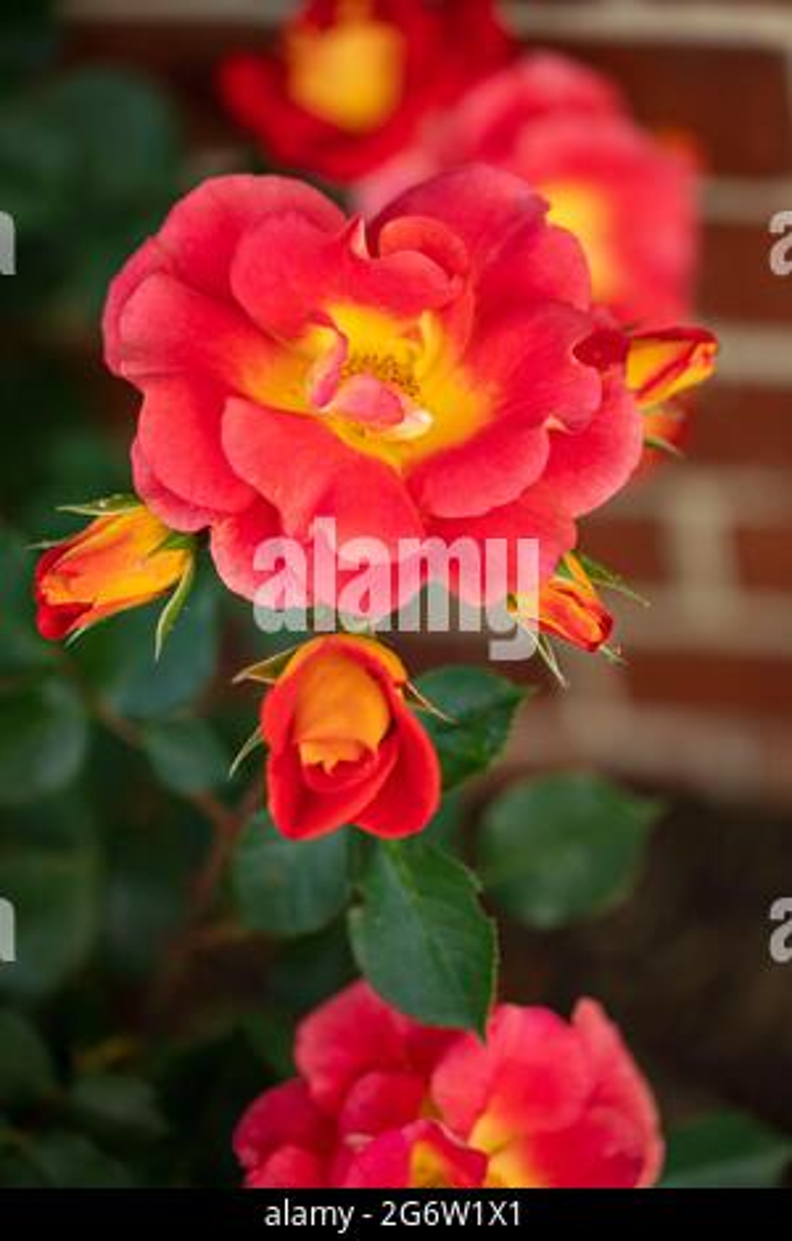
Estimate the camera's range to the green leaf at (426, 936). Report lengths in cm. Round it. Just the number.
47
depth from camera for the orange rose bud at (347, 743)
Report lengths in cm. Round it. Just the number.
42
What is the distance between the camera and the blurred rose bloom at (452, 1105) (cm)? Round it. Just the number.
47
